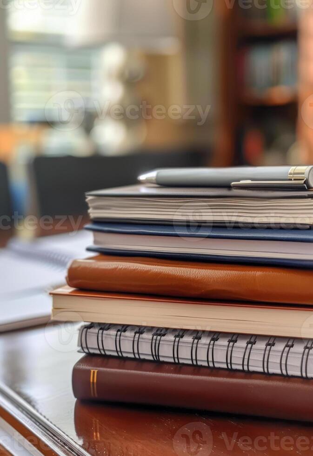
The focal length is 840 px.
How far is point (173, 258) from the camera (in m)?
0.469
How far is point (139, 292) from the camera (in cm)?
46.7
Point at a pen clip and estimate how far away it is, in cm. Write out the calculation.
Position in the image: (271, 184)
Edge pixels: (231, 185), (305, 184)
Size in pixels = √((305 - 231)² + (185 - 184)²) = 74 px
Physical size ≈ 4.0 cm
Depth = focal length · physical size / size in pixels = 840 · 4.0 / 74 = 45.4 cm
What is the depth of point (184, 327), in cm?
46.2
